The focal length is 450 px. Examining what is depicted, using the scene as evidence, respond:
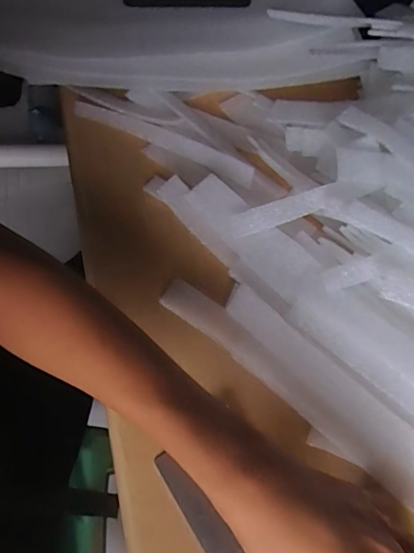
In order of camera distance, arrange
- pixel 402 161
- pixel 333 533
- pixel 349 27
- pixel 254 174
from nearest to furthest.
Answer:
pixel 333 533
pixel 402 161
pixel 254 174
pixel 349 27

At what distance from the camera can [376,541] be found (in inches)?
10.30

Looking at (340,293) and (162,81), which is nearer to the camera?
(340,293)

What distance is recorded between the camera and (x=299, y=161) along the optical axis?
1.446ft

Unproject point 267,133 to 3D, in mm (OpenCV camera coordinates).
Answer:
(63, -149, 461)

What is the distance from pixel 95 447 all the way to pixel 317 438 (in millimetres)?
338

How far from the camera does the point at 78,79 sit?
1.439ft

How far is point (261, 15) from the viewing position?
502 mm

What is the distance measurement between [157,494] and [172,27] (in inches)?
17.99

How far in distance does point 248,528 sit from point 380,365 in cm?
14.9

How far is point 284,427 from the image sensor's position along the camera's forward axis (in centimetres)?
35.3

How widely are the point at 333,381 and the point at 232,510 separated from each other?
0.130 meters

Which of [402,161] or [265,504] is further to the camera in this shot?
[402,161]

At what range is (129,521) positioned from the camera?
12.96 inches

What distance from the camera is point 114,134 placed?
481mm

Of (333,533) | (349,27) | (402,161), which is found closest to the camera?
(333,533)

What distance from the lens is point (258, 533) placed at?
25.5 cm

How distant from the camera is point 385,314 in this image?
1.094 feet

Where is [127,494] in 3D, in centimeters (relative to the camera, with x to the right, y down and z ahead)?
(-5.7, 15.3, 33.4)

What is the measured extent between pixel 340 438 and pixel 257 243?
16.0 cm

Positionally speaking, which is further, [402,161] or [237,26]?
[237,26]

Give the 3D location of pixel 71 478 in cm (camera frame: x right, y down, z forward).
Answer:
(-14.9, 21.9, 51.3)

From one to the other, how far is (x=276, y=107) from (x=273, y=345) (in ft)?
0.833
